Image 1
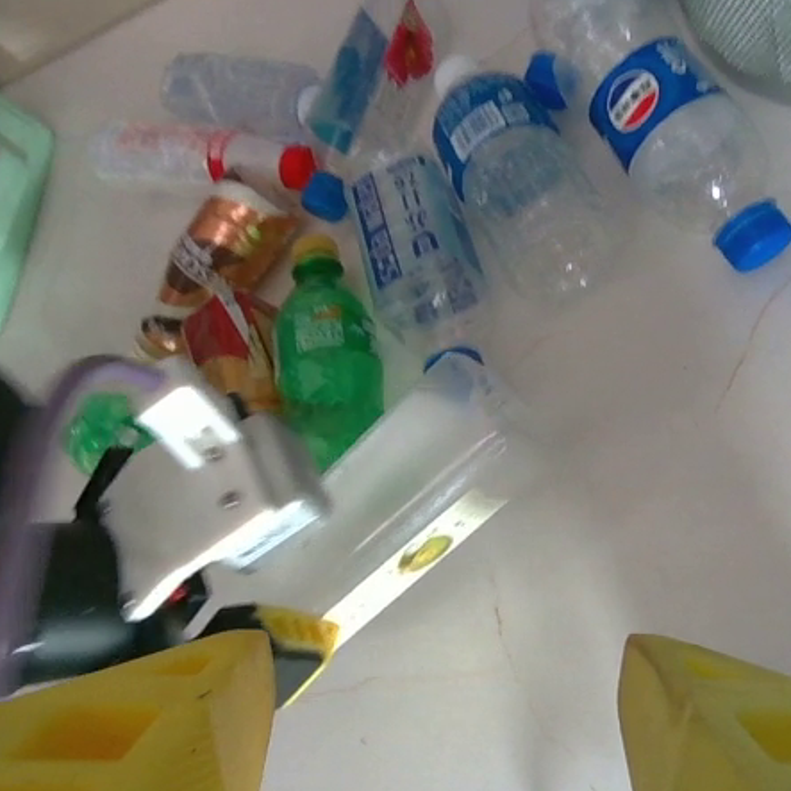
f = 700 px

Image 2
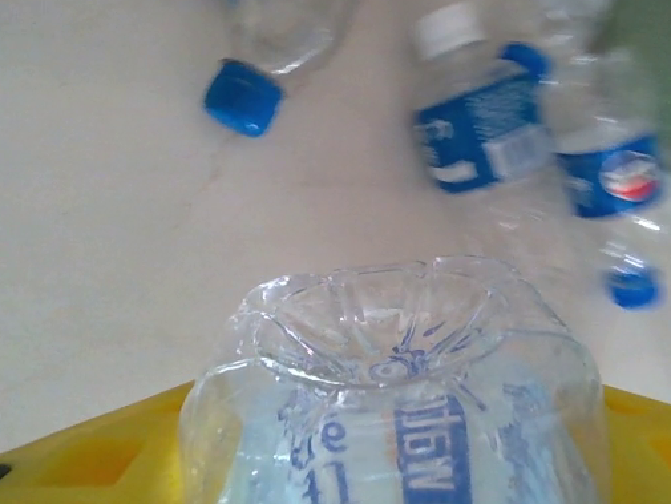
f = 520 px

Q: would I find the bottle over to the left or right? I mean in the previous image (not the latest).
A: right
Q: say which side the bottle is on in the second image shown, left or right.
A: right
